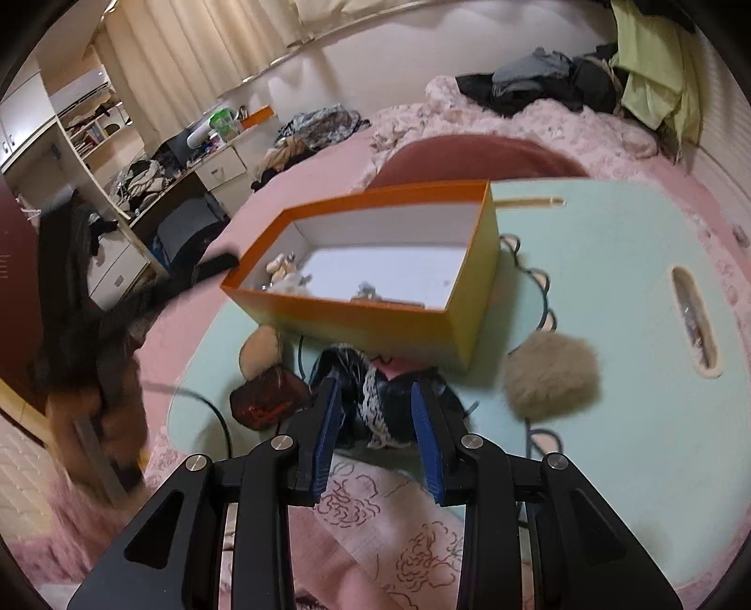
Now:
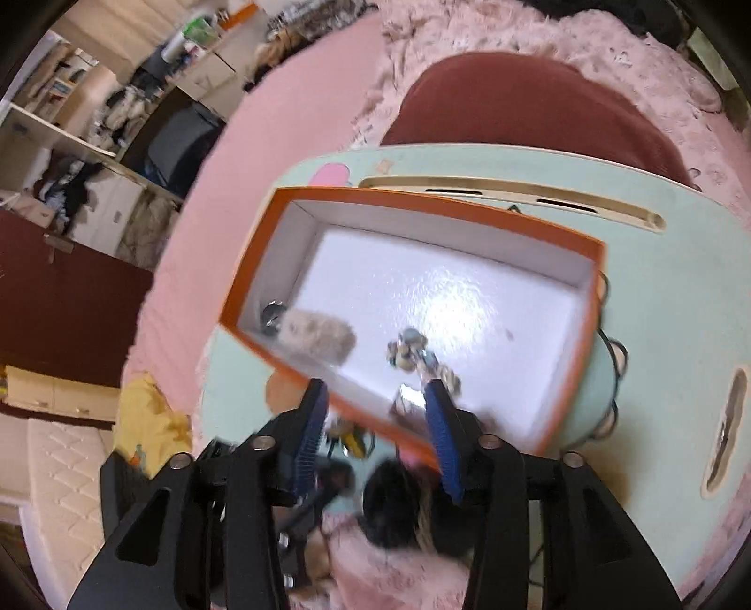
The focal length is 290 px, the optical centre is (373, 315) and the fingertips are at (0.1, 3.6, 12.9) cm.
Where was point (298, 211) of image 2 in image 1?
[295, 232]
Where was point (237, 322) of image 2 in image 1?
[239, 285]
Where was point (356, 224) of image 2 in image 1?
[337, 242]
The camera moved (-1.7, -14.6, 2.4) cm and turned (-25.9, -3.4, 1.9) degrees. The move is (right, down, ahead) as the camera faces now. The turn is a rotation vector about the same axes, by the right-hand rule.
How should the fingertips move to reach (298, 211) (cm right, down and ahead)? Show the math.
In image 1: (295, 232)
Lens distortion: small
Corrected for the turn = (295, 232) rotated by (25.9, 3.4, -1.9) degrees = (288, 62)
Disparity in y = 62 - 211 = -149 px
Pixels from centre = 62 - 315 = -253 px
Depth = (focal length * move down - pixels from centre * move ahead) / disparity = (290 * (-14.6) - (-253) * 2.4) / (-149) = (-4234 - (-607.2)) / (-149) = -3626.8 / (-149) = 24.3 cm
Right of the camera ~ -6.8 cm
Down from the camera ~ -9.3 cm
Offset = (right, down, depth) - fingertips = (-6.8, -9.3, 24.3) - (0.1, 3.6, 12.9) = (-6.9, -12.9, 11.4) cm
Between the fingers? no
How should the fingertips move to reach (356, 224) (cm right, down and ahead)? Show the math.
In image 1: (337, 242)
Lens distortion: small
Corrected for the turn = (337, 242) rotated by (25.9, 3.4, -1.9) degrees = (342, 74)
Disparity in y = 74 - 224 = -150 px
Pixels from centre = 74 - 315 = -241 px
Depth = (focal length * move down - pixels from centre * move ahead) / disparity = (290 * (-14.6) - (-241) * 2.4) / (-150) = (-4234 - (-578.4)) / (-150) = -3655.6 / (-150) = 24.4 cm
Right of the camera ~ -1.5 cm
Down from the camera ~ -7.9 cm
Offset = (right, down, depth) - fingertips = (-1.5, -7.9, 24.4) - (0.1, 3.6, 12.9) = (-1.6, -11.5, 11.5) cm
Between the fingers? no
